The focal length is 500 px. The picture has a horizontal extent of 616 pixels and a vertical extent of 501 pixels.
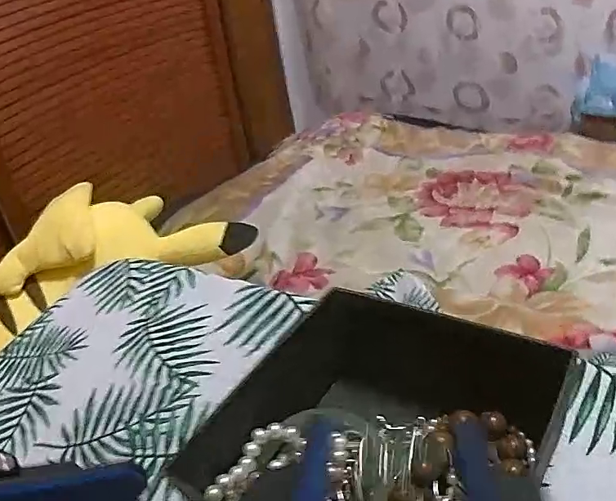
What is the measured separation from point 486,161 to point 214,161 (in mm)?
718

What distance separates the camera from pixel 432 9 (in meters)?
1.839

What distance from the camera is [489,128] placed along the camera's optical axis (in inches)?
77.71

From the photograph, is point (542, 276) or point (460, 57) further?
point (460, 57)

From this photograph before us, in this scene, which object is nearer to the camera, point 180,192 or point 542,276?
point 542,276

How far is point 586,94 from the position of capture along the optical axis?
5.399 ft

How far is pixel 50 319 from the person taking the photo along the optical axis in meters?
0.420

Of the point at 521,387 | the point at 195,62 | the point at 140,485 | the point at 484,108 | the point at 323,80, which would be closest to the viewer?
the point at 140,485

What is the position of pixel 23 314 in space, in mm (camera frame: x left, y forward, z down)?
(422, 650, 79)

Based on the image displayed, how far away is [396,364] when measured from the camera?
0.244 m

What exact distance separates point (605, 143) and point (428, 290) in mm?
787

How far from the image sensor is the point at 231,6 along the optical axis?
1296mm

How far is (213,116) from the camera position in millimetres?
1331

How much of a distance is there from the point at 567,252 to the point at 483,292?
0.203 metres

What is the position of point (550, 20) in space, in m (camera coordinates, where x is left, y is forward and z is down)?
(-0.868, 1.612, -0.904)

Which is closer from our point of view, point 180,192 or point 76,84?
point 76,84

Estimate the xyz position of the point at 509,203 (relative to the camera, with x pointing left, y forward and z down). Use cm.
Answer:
(-41.5, 99.0, -10.6)

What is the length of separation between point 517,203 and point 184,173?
816 millimetres

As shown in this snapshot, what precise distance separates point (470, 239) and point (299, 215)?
367 mm

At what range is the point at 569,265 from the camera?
0.775 meters

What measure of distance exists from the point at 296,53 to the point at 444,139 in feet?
4.061

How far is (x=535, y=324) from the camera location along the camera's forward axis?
2.139 ft

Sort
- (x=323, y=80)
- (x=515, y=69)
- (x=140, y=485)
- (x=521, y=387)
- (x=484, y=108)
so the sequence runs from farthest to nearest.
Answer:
(x=323, y=80)
(x=484, y=108)
(x=515, y=69)
(x=521, y=387)
(x=140, y=485)
